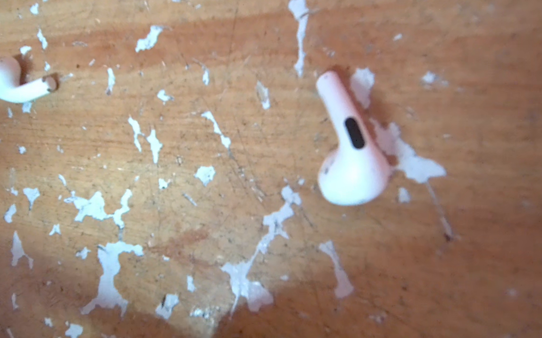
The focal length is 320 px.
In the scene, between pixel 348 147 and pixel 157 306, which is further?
pixel 157 306

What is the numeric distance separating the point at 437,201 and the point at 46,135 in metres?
0.138

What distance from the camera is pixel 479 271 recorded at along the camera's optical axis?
0.084m

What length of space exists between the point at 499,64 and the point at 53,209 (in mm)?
149

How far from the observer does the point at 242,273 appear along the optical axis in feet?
0.318

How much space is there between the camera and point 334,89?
0.279 feet

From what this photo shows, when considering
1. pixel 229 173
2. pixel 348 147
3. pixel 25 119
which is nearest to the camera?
pixel 348 147

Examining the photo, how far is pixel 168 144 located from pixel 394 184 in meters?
0.070

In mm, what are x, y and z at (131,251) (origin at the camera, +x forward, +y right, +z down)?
(106, -50, 28)

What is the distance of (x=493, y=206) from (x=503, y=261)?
0.47 inches

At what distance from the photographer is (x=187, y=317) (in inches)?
3.96

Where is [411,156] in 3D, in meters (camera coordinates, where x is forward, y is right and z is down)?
(0.088, 0.035, -0.003)

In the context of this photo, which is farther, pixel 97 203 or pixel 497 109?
pixel 97 203

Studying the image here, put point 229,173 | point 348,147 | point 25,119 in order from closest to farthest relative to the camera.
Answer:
point 348,147 < point 229,173 < point 25,119

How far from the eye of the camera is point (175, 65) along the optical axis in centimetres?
10.5

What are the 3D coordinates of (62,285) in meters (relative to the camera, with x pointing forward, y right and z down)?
(0.113, -0.083, 0.044)

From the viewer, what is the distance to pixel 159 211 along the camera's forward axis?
0.343ft

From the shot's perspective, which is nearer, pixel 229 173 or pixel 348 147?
pixel 348 147

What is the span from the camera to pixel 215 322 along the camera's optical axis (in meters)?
0.098

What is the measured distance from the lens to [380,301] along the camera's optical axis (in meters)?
0.088

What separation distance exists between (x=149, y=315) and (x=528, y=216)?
0.109 metres

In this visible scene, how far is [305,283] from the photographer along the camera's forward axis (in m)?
0.093
